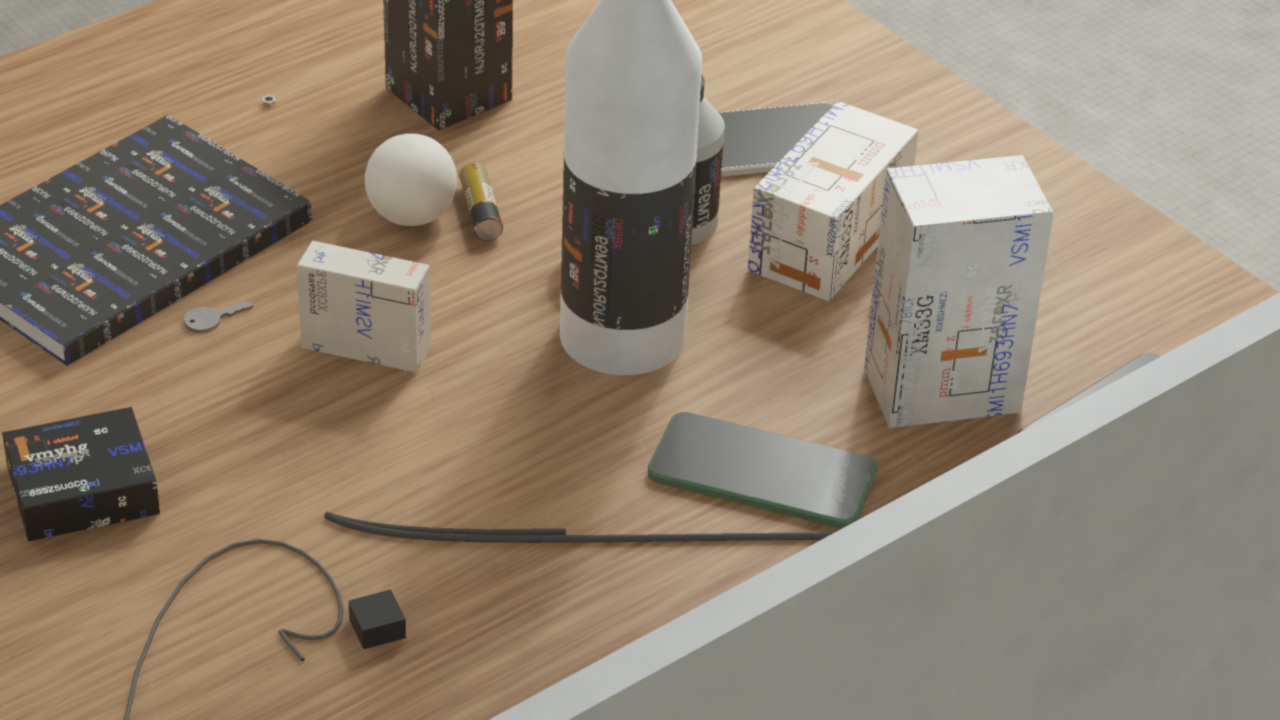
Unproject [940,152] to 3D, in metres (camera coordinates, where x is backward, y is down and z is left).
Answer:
(-2.146, -0.158, -0.229)

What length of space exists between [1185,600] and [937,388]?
38.7 centimetres

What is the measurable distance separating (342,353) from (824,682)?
692 millimetres

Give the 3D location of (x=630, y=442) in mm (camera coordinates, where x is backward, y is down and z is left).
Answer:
(-1877, 55, 6)

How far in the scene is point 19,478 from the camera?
1785 millimetres

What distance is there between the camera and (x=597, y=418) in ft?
6.217

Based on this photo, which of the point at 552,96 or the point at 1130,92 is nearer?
the point at 552,96

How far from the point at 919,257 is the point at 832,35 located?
1.641 ft

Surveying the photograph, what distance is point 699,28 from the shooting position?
89.20 inches

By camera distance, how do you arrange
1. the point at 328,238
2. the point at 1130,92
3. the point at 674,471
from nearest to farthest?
1. the point at 674,471
2. the point at 328,238
3. the point at 1130,92

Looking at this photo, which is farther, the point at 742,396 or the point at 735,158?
the point at 735,158

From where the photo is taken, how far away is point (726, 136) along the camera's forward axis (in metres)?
2.138

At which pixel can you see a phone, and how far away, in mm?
[763,469], 1849 mm

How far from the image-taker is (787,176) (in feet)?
6.524

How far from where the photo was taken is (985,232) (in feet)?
5.916

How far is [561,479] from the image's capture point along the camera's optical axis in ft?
6.059

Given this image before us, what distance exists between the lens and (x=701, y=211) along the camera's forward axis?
2029 mm

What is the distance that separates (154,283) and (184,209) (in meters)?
0.087
